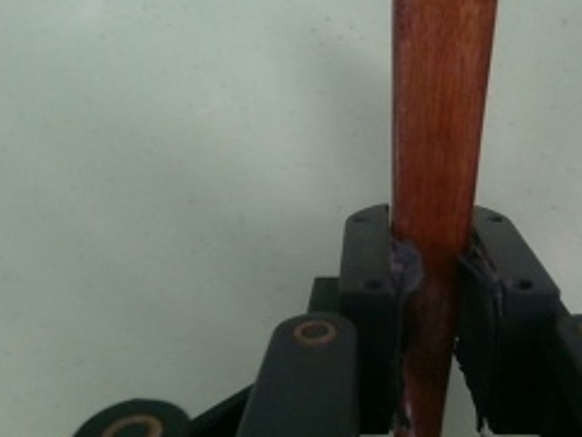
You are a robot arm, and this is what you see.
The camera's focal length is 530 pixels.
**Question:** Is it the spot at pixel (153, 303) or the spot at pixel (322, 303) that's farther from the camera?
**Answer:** spot at pixel (153, 303)

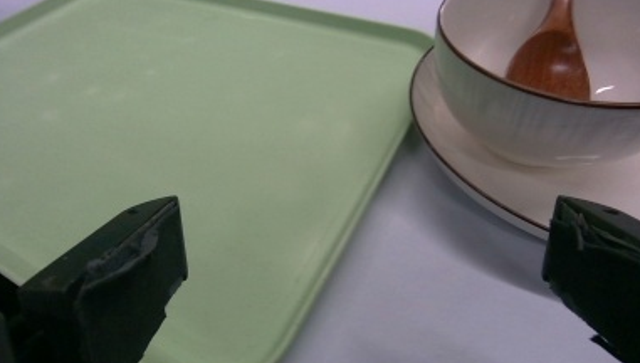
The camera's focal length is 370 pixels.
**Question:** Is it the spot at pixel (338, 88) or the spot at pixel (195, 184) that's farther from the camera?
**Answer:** spot at pixel (338, 88)

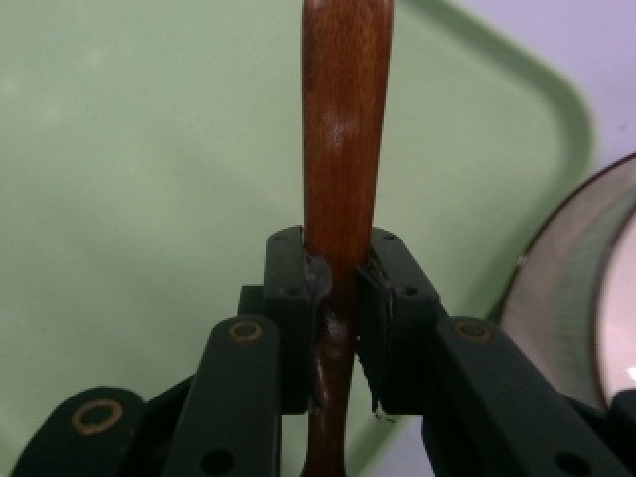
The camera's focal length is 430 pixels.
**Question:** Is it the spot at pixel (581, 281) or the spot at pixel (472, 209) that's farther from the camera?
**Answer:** spot at pixel (472, 209)

